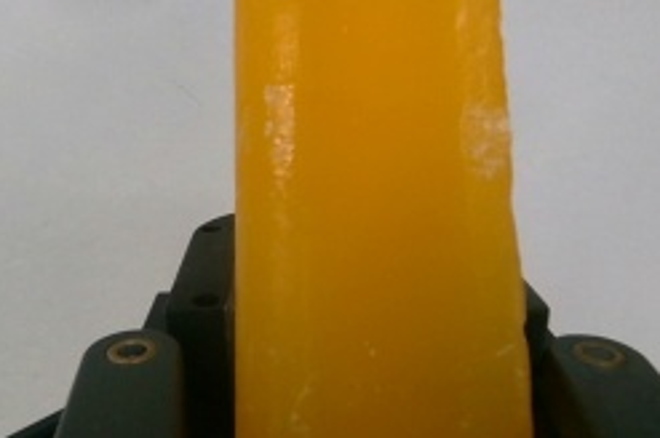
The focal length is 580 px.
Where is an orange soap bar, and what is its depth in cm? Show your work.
Position in the image: (383, 372)
Opposite edges: (236, 277), (519, 277)
Apparent span = 519 - 236 = 283 px
Real span ~ 3.6 cm
Depth = focal length * real span / apparent span = 580 * 3.6 / 283 = 7.4 cm
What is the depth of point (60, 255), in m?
0.167
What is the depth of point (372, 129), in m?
0.073
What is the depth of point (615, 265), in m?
0.177
